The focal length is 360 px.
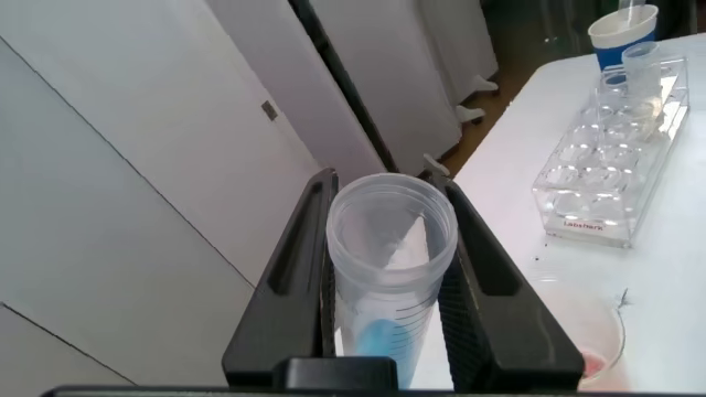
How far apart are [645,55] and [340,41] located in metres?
1.214

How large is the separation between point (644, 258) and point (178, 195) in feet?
3.226

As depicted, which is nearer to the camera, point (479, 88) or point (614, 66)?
point (614, 66)

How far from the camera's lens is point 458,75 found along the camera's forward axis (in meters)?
2.128

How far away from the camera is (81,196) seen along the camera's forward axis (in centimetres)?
85.8

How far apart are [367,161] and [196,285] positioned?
65.5 cm

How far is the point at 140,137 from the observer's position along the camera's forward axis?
2.906ft

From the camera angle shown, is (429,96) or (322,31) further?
(429,96)

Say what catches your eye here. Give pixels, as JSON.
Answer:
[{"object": "tube", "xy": [389, 265]}]

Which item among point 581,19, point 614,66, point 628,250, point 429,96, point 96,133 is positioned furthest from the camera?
point 429,96

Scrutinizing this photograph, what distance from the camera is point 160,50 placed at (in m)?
0.769

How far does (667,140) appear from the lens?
404 mm

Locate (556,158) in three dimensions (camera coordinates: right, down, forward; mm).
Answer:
(232, -43, 392)

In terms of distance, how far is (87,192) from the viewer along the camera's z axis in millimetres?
865

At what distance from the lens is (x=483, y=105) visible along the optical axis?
2.087m

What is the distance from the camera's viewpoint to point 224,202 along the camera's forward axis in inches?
38.88

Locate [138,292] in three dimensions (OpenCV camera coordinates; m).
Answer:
(-0.560, 0.257, 0.953)

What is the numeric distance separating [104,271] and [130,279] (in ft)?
0.214
